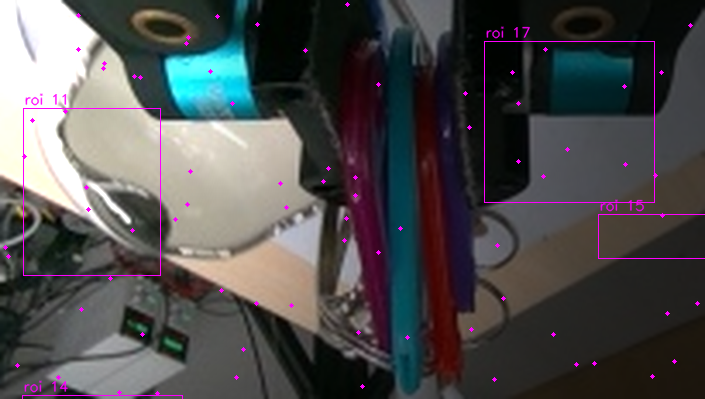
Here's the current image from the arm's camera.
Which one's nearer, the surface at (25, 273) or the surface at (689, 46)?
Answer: The surface at (689, 46)
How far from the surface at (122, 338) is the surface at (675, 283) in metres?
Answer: 1.19 meters
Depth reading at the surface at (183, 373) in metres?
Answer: 1.90 meters
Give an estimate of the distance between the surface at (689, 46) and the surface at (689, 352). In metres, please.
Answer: 1.59 meters
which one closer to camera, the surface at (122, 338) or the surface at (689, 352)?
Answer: The surface at (122, 338)
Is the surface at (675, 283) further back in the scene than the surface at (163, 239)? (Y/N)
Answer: Y
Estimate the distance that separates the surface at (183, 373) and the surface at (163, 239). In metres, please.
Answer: 1.65 meters
